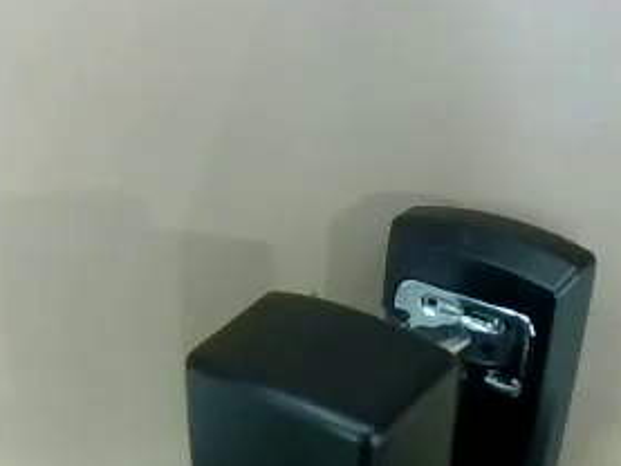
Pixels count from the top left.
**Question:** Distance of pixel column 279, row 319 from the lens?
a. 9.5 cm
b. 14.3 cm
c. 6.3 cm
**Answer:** a.

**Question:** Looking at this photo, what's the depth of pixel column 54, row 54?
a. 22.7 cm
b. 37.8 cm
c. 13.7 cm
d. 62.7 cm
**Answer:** c.

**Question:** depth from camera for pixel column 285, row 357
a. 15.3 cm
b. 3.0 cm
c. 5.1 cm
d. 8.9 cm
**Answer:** d.

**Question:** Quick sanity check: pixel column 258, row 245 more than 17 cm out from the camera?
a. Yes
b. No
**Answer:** b.

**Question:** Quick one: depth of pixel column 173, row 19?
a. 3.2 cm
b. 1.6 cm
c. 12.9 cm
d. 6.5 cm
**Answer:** c.

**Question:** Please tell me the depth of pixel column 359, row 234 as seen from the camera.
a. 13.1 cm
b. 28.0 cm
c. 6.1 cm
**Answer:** a.

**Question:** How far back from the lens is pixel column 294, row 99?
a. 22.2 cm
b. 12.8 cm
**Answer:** b.

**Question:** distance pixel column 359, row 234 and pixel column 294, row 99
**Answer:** 2.4 cm

